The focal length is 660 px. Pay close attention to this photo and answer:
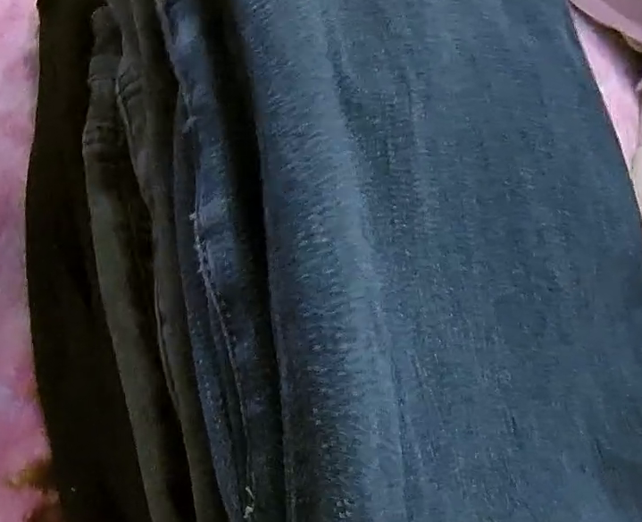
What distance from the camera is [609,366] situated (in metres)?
0.240

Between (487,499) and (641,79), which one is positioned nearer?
(487,499)

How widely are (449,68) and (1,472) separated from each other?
20.6 centimetres

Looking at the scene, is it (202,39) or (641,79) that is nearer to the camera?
(202,39)

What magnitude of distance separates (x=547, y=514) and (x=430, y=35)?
0.173m

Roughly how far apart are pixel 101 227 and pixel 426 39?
0.130 metres

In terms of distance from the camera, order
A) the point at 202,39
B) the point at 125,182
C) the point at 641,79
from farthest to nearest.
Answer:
1. the point at 641,79
2. the point at 125,182
3. the point at 202,39

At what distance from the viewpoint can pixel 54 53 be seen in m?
0.264

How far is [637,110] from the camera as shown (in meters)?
0.710

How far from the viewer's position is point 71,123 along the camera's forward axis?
24.8cm

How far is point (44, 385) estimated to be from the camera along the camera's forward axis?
0.207 metres

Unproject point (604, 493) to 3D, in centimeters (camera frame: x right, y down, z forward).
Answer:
(10.5, 8.2, 21.7)

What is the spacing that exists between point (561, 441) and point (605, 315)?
0.063 meters

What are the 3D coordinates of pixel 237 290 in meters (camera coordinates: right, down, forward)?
(-0.018, 0.006, 0.144)

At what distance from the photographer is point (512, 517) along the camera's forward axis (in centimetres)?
18.6

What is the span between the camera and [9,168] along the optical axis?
24.2cm

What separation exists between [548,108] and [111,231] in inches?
6.99

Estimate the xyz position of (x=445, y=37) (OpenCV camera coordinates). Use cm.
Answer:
(4.5, -8.5, 23.8)

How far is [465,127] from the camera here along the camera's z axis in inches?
9.02

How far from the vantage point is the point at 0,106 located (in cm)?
25.3

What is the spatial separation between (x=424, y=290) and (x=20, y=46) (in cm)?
21.6

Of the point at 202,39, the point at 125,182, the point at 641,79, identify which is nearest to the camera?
the point at 202,39
